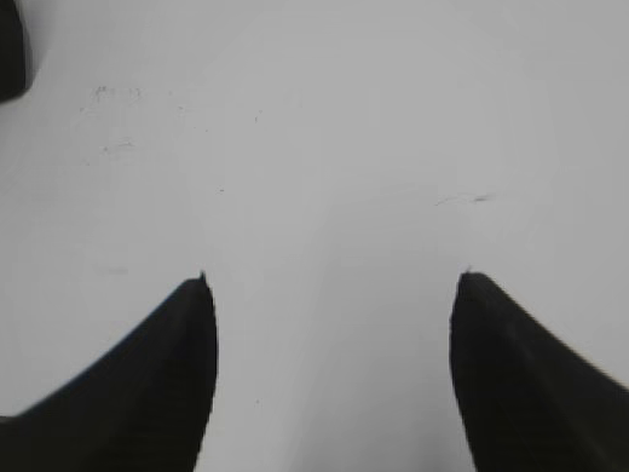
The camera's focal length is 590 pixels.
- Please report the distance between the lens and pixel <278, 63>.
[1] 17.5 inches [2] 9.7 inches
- 1
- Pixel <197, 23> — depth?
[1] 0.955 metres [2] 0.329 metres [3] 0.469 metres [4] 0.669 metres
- 3
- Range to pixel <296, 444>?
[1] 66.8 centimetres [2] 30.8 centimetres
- 2
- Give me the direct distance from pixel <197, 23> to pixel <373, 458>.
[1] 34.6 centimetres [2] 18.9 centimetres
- 1
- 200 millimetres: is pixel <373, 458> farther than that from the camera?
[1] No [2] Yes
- 2
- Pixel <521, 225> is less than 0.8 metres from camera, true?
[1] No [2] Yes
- 2
